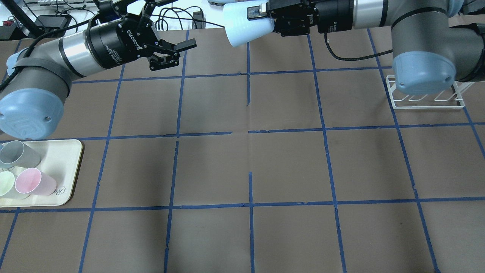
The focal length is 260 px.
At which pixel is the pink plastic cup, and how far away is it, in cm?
(29, 180), 81.2 cm
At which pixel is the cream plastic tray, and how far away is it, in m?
(61, 157), 0.876 m
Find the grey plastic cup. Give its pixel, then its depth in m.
(14, 152), 0.843 m
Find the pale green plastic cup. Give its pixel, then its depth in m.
(7, 179), 0.807 m
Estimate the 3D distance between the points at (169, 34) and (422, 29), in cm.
94.5
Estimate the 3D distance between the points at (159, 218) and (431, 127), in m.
0.90
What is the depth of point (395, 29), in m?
0.41
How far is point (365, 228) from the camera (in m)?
0.74
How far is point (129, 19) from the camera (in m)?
0.45
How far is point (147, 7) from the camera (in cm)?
43.9
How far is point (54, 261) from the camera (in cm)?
74.9
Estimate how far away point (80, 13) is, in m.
1.27
